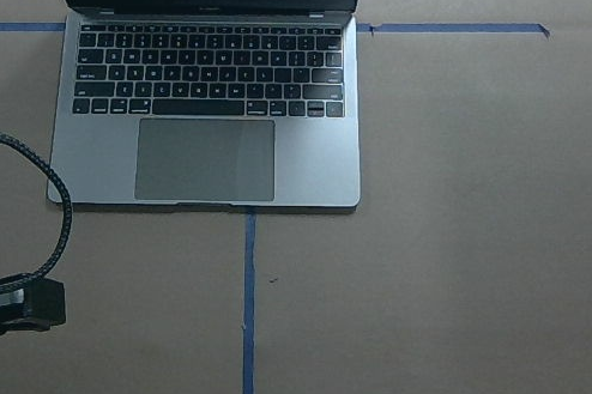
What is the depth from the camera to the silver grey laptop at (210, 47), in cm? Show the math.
Edge pixels: (62, 47), (358, 47)
Actual size ≈ 31.3 cm
Apparent size = 358 − 62 = 296 px
Focal length ≈ 840 px
Depth = focal length × actual size / apparent size = 840 × 31.3 / 296 = 88.8 cm
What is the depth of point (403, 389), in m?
0.767
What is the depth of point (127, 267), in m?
0.803
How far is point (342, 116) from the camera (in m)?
0.848
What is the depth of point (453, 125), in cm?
86.1
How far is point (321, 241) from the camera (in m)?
0.817
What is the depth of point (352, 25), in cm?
89.4
